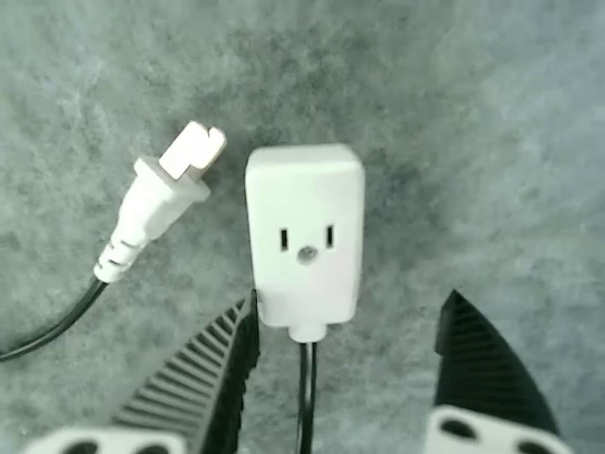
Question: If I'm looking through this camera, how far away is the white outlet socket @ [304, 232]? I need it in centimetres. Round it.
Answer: 10 centimetres.

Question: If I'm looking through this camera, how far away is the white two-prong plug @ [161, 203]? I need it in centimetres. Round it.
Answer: 11 centimetres.

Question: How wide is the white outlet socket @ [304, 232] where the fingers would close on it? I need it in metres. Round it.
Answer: 0.03 metres.

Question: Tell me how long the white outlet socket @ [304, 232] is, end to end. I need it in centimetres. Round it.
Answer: 5 centimetres.

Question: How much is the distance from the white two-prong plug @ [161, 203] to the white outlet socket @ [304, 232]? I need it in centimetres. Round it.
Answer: 4 centimetres.

